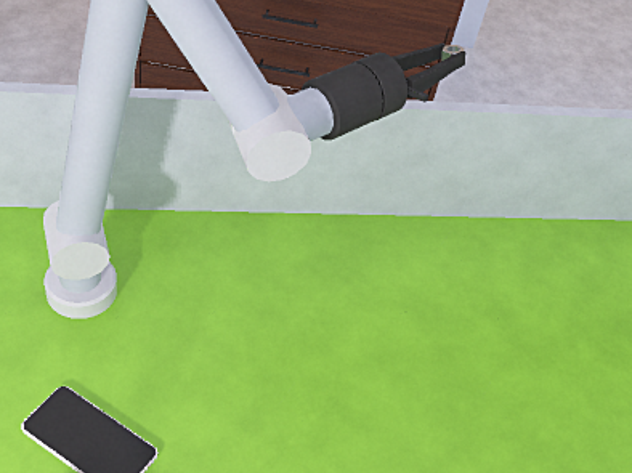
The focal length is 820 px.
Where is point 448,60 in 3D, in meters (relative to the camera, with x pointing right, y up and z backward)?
(0.163, 0.217, -1.006)

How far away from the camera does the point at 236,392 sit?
1.082 meters

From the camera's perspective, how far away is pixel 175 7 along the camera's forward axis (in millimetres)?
792

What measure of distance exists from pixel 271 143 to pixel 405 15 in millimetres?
1367

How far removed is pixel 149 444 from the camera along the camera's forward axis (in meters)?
1.006

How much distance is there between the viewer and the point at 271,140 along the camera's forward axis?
2.808 ft

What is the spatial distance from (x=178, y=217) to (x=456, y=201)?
1.467ft

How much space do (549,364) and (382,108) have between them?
482 mm

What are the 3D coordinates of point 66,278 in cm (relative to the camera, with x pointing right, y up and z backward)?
(-32.5, -5.4, -105.8)

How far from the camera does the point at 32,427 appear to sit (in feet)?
3.277

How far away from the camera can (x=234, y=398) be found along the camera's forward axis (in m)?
1.075

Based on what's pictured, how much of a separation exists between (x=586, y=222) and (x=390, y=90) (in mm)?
602

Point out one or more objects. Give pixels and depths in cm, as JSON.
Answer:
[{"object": "phone", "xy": [90, 441], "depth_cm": 99.7}]

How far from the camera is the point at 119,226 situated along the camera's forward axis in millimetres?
1242

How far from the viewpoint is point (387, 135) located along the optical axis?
3.958 feet
